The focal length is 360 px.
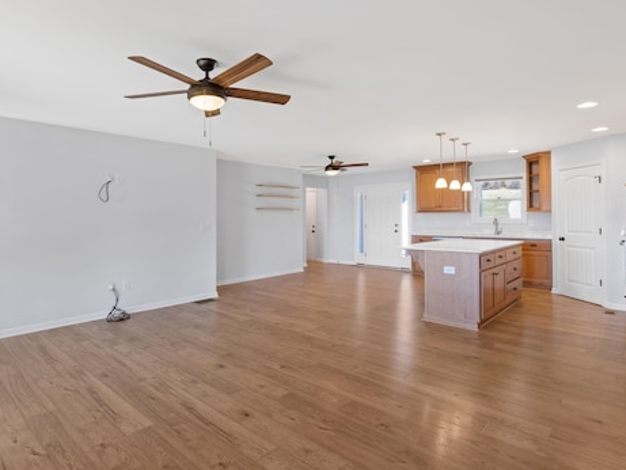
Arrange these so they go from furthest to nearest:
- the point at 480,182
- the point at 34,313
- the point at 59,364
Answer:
the point at 480,182 > the point at 34,313 > the point at 59,364

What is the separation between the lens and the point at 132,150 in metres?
4.63

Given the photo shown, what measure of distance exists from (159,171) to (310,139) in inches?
88.1

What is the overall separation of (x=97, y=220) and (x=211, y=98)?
3013 millimetres

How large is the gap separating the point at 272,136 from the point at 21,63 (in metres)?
2.95

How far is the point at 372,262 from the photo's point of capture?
938 cm

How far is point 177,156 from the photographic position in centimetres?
518

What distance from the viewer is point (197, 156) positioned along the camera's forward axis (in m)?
5.47

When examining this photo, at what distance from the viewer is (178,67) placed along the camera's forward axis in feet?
8.16

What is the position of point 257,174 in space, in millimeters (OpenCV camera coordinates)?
(-1212, -1279, 7402)

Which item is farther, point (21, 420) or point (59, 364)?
point (59, 364)

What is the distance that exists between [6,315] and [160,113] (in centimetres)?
282

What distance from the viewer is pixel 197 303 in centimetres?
533

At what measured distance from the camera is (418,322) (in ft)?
15.2

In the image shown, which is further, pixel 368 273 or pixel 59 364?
pixel 368 273

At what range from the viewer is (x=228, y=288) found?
256 inches

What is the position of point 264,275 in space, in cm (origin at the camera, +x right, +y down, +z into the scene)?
(-110, 85, 763)

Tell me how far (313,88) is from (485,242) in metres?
3.77

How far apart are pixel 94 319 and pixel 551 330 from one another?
547 centimetres

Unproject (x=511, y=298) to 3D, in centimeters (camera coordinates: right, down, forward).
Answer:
(277, 89, 554)

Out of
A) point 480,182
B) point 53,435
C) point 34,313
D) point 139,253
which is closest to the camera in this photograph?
point 53,435

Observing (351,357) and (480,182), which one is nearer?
(351,357)

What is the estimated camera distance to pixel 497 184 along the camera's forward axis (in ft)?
25.6
